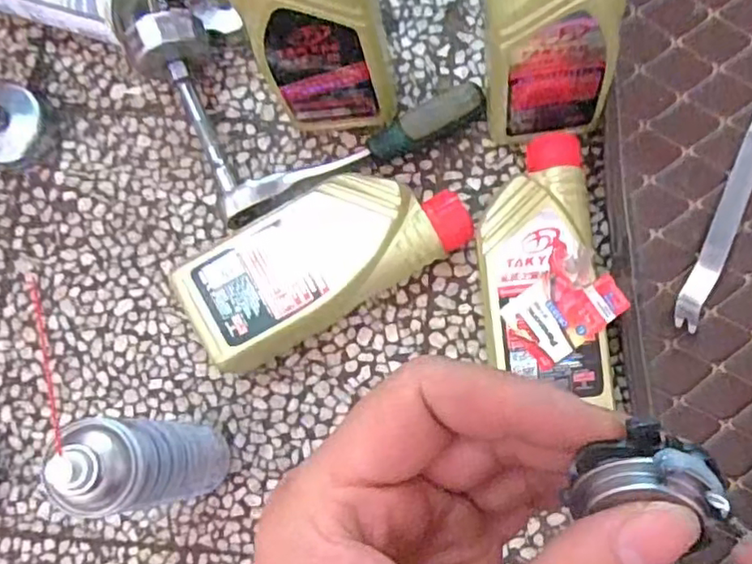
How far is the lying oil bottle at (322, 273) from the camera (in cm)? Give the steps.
Endpoints: (200, 342), (454, 191)
Real size: about 25.3 cm
Apparent size = sqrt((454 - 200)^2 + (342 - 191)^2) = 295 px
Focal length: about 630 px
Depth = focal length * real size / apparent size = 630 * 25.3 / 295 = 54.0 cm
